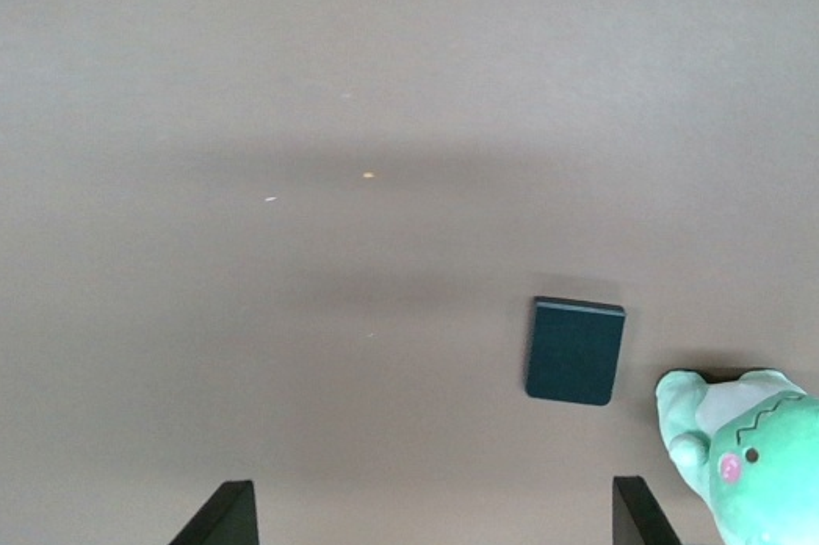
* **the phone at (577, 348)_width:** 0.074 metres
* **lens-to-plush toy at (785, 478) distance:** 0.334 metres
* **measured depth of the phone at (577, 348):** 0.488 metres
